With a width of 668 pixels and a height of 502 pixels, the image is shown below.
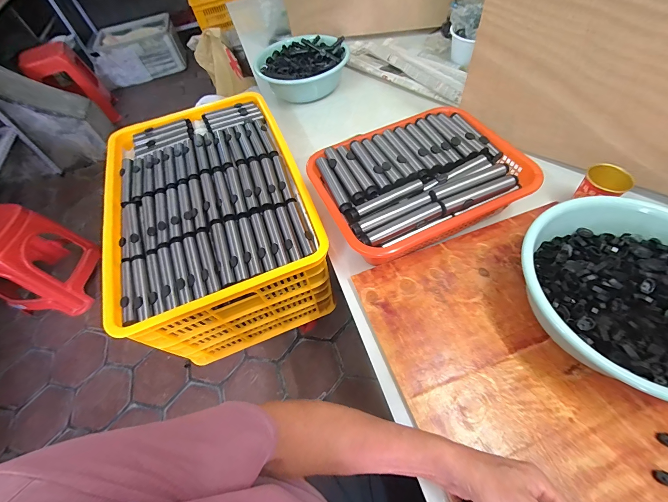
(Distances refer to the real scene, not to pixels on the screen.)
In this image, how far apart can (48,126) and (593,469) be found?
254.7 centimetres

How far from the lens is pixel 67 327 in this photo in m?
1.30

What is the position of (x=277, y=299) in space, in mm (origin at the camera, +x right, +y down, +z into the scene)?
(-123, 105, 637)

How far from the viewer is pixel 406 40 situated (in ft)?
3.45

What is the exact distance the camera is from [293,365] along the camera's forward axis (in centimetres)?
111.8

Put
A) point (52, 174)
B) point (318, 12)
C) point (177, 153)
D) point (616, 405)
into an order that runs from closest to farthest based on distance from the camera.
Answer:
point (616, 405)
point (177, 153)
point (318, 12)
point (52, 174)

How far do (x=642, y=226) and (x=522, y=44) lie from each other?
1.299ft

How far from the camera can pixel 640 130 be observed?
53.6 cm

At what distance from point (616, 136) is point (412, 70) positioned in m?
0.56

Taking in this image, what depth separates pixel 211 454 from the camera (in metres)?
0.26

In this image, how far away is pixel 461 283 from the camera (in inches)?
20.33

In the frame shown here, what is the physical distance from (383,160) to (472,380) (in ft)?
1.35

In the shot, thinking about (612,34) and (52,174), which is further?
(52,174)

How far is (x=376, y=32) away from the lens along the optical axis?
42.17 inches

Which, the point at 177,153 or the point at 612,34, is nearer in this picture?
the point at 612,34

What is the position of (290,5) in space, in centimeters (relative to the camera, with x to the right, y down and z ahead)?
(-15.5, -87.9, 104.9)

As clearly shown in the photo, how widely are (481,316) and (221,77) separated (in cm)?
181.0

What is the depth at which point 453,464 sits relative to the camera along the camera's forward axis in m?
0.33

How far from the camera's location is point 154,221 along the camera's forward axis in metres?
0.62

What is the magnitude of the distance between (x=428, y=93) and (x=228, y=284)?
0.79m

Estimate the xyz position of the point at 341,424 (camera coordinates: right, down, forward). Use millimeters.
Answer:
(9, 216, 365)

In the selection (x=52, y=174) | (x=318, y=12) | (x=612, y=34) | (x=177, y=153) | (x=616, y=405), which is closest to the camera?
(x=616, y=405)
